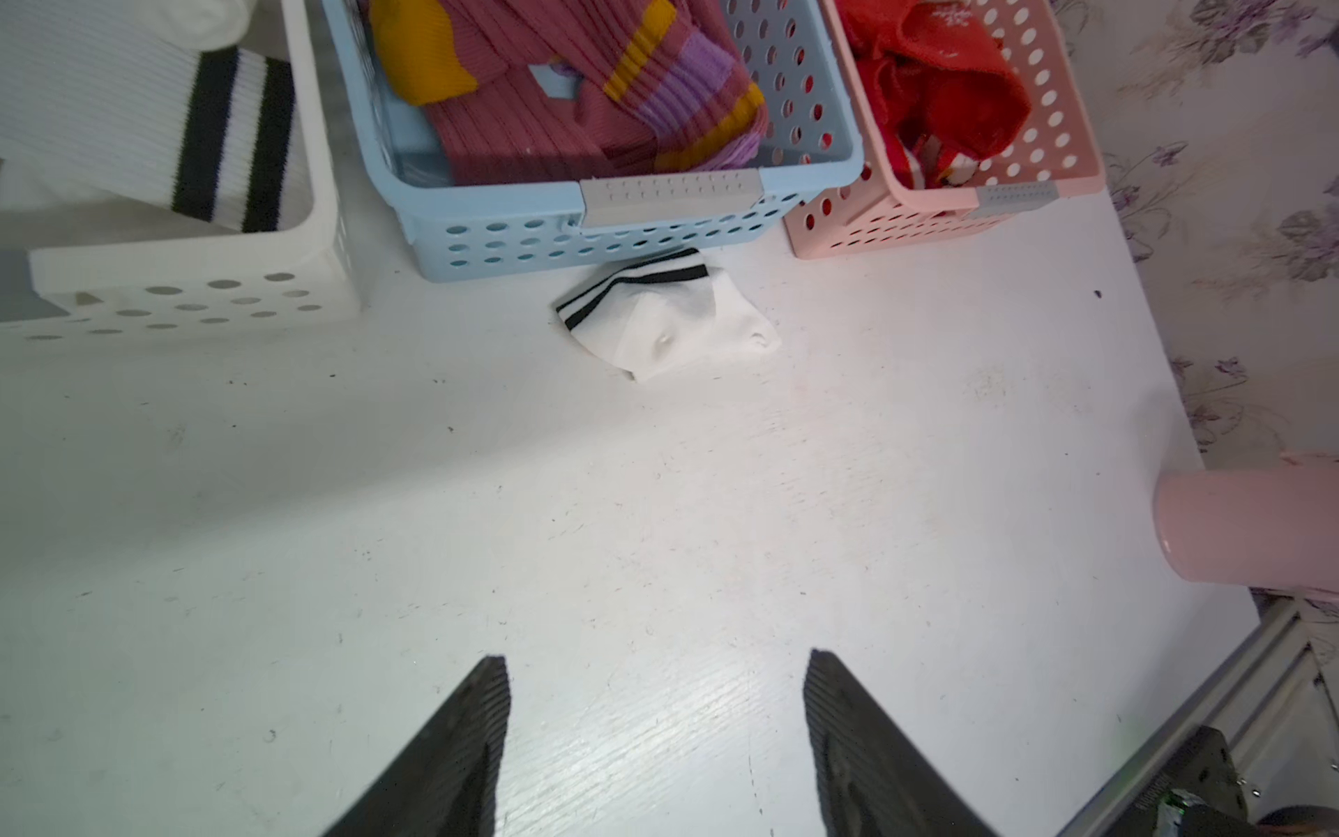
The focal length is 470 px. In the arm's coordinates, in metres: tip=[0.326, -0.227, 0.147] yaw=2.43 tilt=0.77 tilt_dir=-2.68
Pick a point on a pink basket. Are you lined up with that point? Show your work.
Pink basket: pixel (872, 213)
Where the gripper would land, going straight down: (558, 593)
Offset right in the image ≈ 0.147 m
Offset up in the image ≈ 0.179 m
Image right, in the arm's axes = (cos(yaw), sin(yaw)) = (cos(2.43), sin(2.43)) = (-0.757, 0.653)
Image up, in the arm's axes = (-sin(yaw), cos(yaw)) = (-0.653, -0.757)
Move = offset right * image right + offset up * image up = 0.147 * (-0.757, 0.653) + 0.179 * (-0.653, -0.757) = (-0.228, -0.040) m
Target = tip + move = (0.326, -0.227) + (-0.228, -0.040) = (0.098, -0.267) m
Distance to move = sqrt((-0.228)^2 + (-0.040)^2) = 0.231 m
Lined up (within 0.02 m)? 0.231 >= 0.02, so no
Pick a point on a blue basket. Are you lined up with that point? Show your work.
Blue basket: pixel (481, 239)
Where the gripper would land, going straight down: (558, 593)
Offset right in the image ≈ -0.045 m
Offset up in the image ≈ 0.134 m
Image right, in the arm's axes = (cos(yaw), sin(yaw)) = (cos(2.43), sin(2.43)) = (-0.757, 0.653)
Image up, in the arm's axes = (-sin(yaw), cos(yaw)) = (-0.653, -0.757)
Move = offset right * image right + offset up * image up = -0.045 * (-0.757, 0.653) + 0.134 * (-0.653, -0.757) = (-0.053, -0.131) m
Target = tip + move = (0.326, -0.227) + (-0.053, -0.131) = (0.273, -0.358) m
Distance to move = sqrt((-0.053)^2 + (-0.131)^2) = 0.141 m
Lined up (within 0.02 m)? 0.141 >= 0.02, so no
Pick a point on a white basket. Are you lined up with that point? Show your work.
White basket: pixel (206, 298)
Where the gripper would land, going straight down: (558, 593)
Offset right in the image ≈ -0.125 m
Offset up in the image ≈ 0.096 m
Image right, in the arm's axes = (cos(yaw), sin(yaw)) = (cos(2.43), sin(2.43)) = (-0.757, 0.653)
Image up, in the arm's axes = (-sin(yaw), cos(yaw)) = (-0.653, -0.757)
Move = offset right * image right + offset up * image up = -0.125 * (-0.757, 0.653) + 0.096 * (-0.653, -0.757) = (0.032, -0.154) m
Target = tip + move = (0.326, -0.227) + (0.032, -0.154) = (0.358, -0.381) m
Distance to move = sqrt(0.032^2 + (-0.154)^2) = 0.157 m
Lined up (within 0.02 m)? 0.157 >= 0.02, so no
